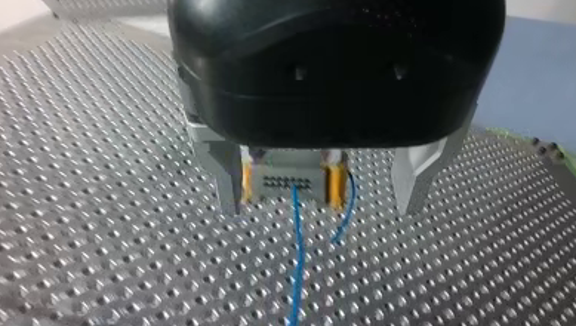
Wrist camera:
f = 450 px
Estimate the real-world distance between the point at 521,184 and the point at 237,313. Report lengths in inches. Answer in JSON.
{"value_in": 17.7}
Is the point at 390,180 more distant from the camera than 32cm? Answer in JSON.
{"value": true}
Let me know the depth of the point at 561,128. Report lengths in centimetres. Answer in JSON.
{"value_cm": 86.2}
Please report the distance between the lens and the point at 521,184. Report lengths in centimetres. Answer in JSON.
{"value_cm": 59.5}
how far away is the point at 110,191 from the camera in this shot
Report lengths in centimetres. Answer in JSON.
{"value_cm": 38.2}
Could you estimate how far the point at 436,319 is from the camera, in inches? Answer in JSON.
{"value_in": 14.0}
